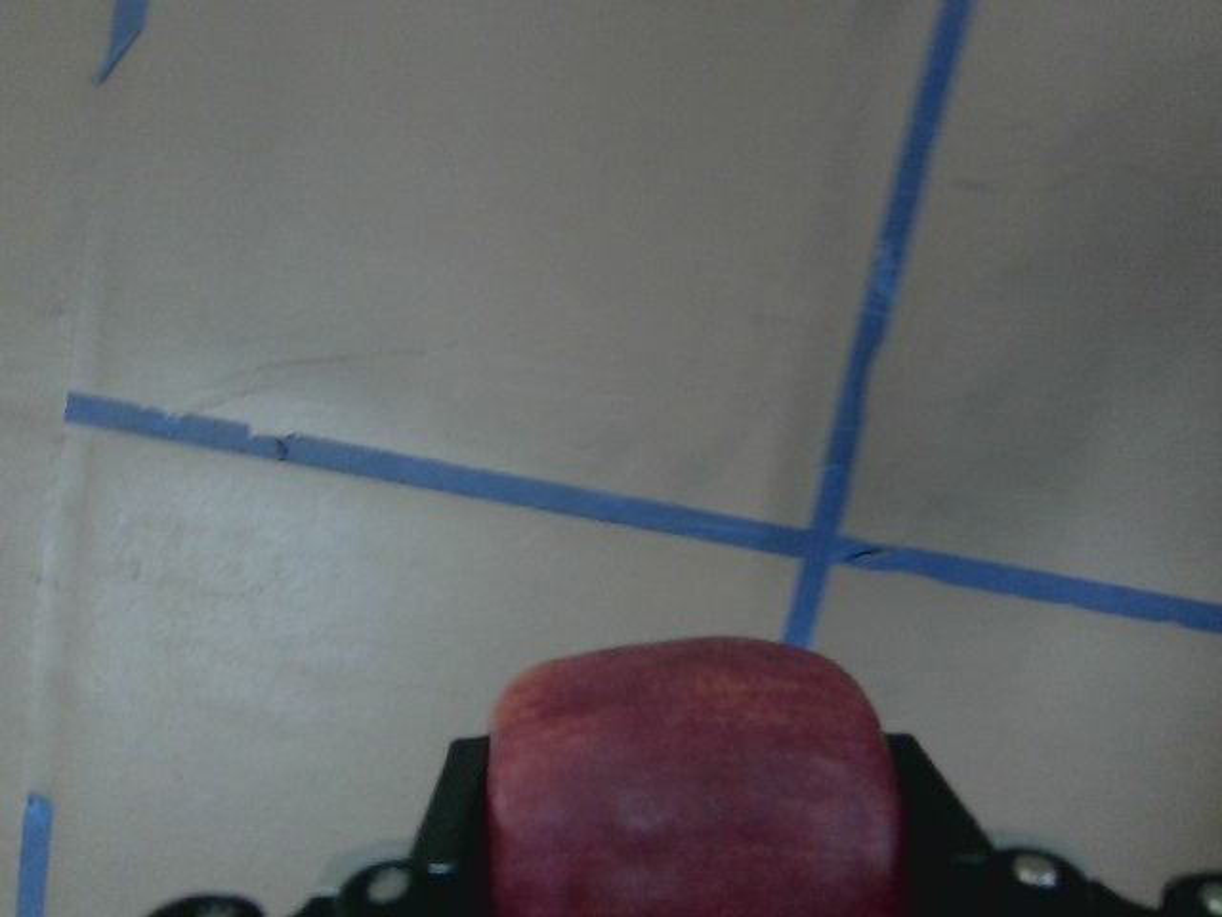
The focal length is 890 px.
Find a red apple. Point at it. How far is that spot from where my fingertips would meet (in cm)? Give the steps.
Where the fingertips would meet: pixel (680, 778), depth ~ 16.0 cm
Red apple: pixel (684, 778), depth ~ 13.3 cm
Forward = object depth - fingertip depth = 13.3 - 16.0 = -2.7 cm
Right of the fingertips ~ -0.1 cm
Down from the fingertips ~ -1.0 cm
Total distance = sqrt(forward**2 + right**2 + down**2) = sqrt((-2.7)**2 + (-0.1)**2 + (-1.0)**2) = 2.9 cm
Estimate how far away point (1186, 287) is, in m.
0.279
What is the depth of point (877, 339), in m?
0.281
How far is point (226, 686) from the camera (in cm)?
30.0
